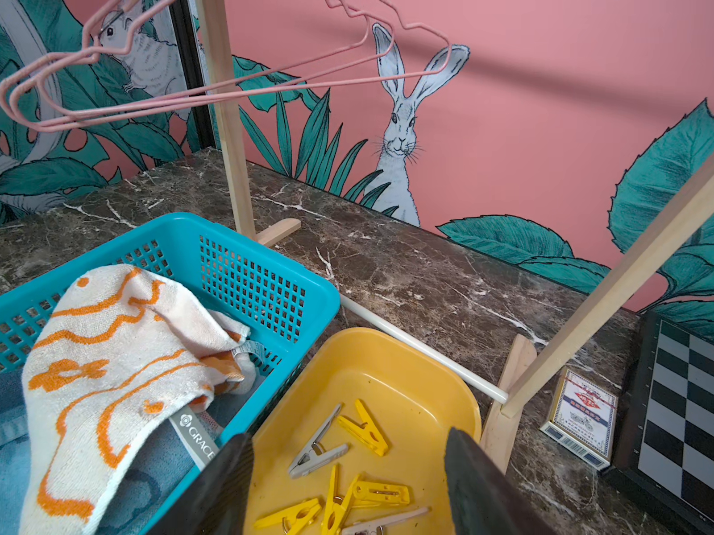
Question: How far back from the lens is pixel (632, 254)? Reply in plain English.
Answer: Along the camera's viewing axis, pixel (632, 254) is 220mm out.

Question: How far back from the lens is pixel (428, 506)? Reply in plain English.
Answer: Along the camera's viewing axis, pixel (428, 506) is 265mm out.

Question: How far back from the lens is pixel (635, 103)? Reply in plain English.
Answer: Along the camera's viewing axis, pixel (635, 103) is 422mm out.

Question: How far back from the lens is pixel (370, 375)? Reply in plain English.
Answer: Along the camera's viewing axis, pixel (370, 375) is 355mm out.

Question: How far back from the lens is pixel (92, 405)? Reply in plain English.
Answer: Along the camera's viewing axis, pixel (92, 405) is 189mm out.

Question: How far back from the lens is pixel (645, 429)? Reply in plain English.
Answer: Along the camera's viewing axis, pixel (645, 429) is 327mm out.

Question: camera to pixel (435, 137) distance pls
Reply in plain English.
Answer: Pixel (435, 137) appears at a camera distance of 557mm.

